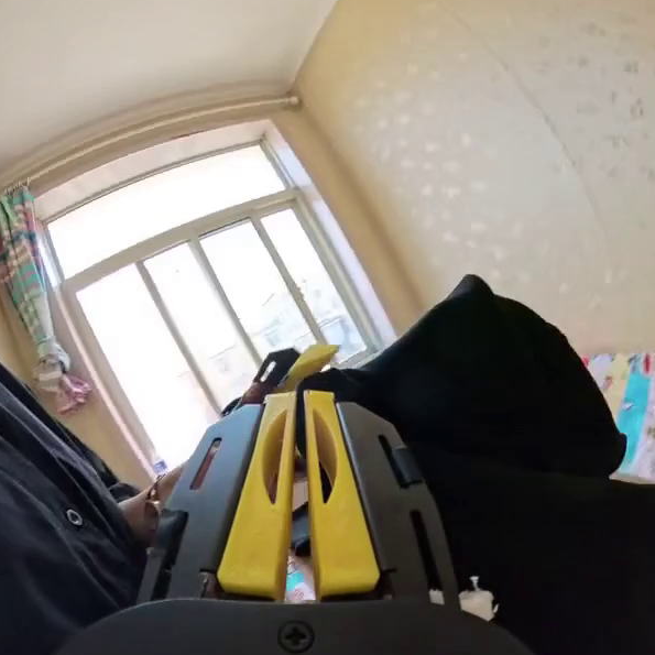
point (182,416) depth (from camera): 195 cm.
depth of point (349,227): 261 cm.
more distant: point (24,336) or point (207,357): Point (207,357).
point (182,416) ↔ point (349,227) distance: 201 cm.
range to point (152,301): 209 cm.
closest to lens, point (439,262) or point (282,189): Point (439,262).
